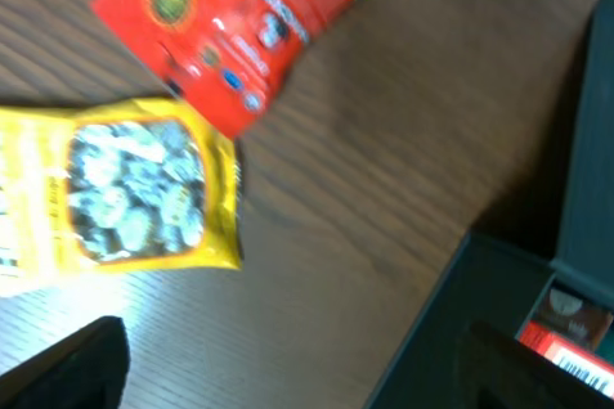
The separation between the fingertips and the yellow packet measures 17.8 cm.
